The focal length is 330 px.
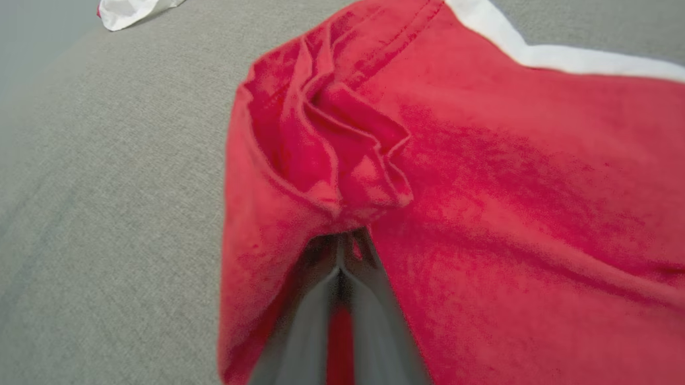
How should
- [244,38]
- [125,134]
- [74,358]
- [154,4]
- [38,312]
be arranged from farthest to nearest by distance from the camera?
[154,4] > [244,38] > [125,134] > [38,312] > [74,358]

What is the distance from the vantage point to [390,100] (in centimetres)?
12.6

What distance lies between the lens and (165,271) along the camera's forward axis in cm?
16.1

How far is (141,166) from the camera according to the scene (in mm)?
208

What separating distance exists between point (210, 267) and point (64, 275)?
104 mm

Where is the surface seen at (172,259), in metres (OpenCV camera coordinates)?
(-0.088, 0.035, 0.164)

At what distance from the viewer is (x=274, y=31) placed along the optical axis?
0.264 m

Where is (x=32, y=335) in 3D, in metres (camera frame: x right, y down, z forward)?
(-0.175, 0.081, 0.170)

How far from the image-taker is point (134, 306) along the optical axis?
15.7 cm

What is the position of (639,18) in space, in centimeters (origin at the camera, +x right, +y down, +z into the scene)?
(17.9, -10.5, 19.4)

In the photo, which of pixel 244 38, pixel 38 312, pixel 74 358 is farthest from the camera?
pixel 244 38

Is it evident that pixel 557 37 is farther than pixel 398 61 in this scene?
Yes

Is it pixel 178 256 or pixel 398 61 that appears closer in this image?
pixel 398 61

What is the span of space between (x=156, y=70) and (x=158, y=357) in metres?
0.238

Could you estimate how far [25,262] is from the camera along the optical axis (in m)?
0.198

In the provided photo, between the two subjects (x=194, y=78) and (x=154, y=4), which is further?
(x=154, y=4)

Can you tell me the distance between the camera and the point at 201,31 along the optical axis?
29.5cm

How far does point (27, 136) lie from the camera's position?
0.907 feet

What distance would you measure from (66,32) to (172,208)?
908mm

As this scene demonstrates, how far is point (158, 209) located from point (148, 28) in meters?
0.261

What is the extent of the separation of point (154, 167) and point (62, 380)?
0.124 m

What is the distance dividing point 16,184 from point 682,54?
1.485ft

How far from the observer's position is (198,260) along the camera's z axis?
0.524 ft
